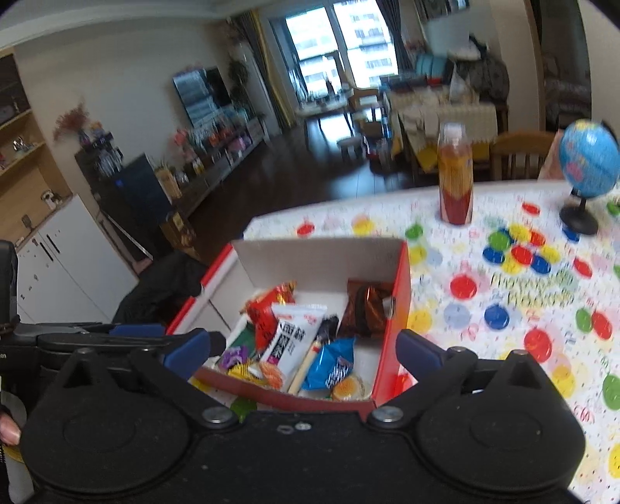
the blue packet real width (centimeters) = 4
